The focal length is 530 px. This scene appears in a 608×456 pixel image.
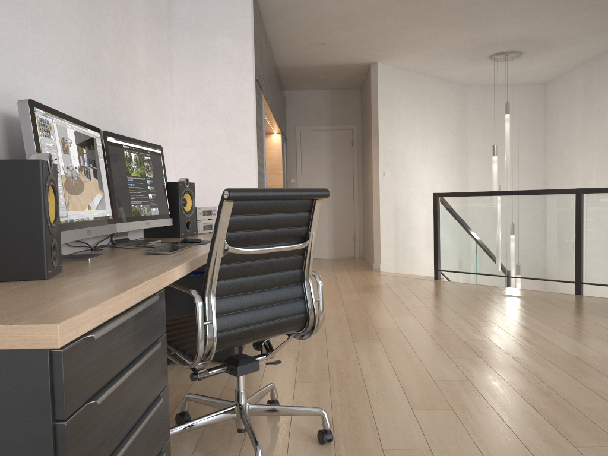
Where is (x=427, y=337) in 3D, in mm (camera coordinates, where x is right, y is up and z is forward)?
(836, -744, 3575)

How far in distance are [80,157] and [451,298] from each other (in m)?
3.80

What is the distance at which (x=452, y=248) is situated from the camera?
592 centimetres

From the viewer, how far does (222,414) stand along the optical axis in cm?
199

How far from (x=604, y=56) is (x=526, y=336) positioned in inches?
188

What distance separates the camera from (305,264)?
2.03 m

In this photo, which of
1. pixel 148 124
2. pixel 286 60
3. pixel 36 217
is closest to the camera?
pixel 36 217

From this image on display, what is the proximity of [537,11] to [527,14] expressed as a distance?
0.10m

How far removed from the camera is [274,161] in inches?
284

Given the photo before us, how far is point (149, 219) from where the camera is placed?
273 cm

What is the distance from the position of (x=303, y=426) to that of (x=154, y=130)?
2.13 meters

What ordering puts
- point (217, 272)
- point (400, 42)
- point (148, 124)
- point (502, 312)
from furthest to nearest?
point (400, 42), point (502, 312), point (148, 124), point (217, 272)

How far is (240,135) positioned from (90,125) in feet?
5.74

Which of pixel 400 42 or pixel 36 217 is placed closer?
pixel 36 217

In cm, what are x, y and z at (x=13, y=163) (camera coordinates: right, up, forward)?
(-77, 17, 140)

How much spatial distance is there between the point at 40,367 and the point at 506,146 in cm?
643

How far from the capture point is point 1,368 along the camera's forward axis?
90 cm

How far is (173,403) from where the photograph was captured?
250 centimetres

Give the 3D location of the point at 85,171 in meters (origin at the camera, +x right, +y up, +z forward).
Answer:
(-0.85, 0.22, 2.05)

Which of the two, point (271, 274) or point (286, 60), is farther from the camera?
point (286, 60)

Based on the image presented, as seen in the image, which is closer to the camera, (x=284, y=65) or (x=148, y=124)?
(x=148, y=124)

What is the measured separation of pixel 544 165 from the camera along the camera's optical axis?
27.4 feet

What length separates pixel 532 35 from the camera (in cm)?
578
